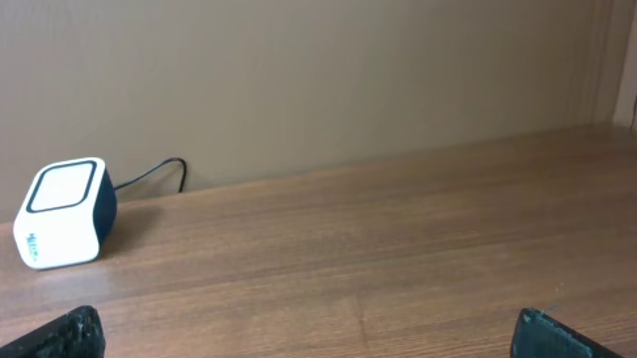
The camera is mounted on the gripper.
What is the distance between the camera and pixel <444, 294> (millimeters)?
about 375 mm
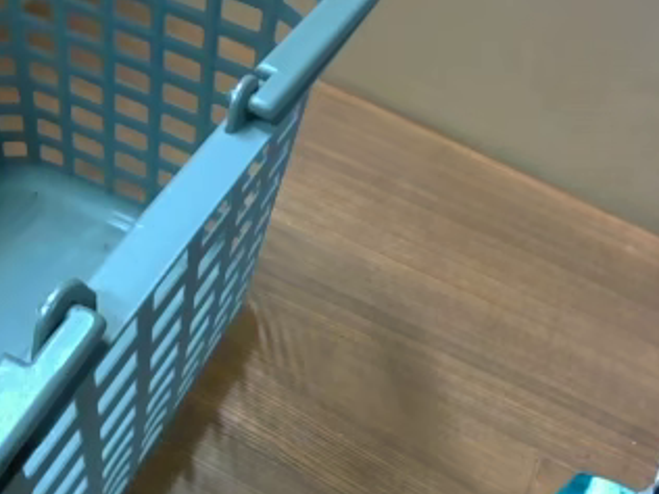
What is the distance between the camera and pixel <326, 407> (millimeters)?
about 464 mm
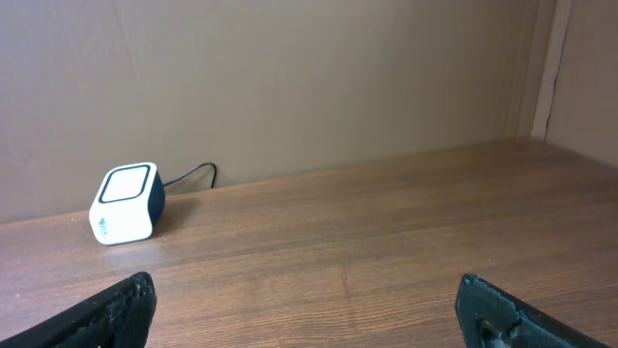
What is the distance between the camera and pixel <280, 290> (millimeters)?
about 357 mm
